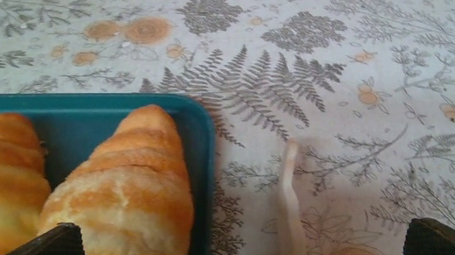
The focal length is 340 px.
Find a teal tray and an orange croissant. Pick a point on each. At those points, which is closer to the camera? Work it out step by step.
Teal tray: pixel (72, 123), depth ≈ 22.7 cm
Orange croissant: pixel (126, 197), depth ≈ 13.9 cm
Depths: 13.9 < 22.7
Closer: orange croissant
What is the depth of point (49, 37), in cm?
29.4
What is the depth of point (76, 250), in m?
0.092
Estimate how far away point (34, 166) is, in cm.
17.4
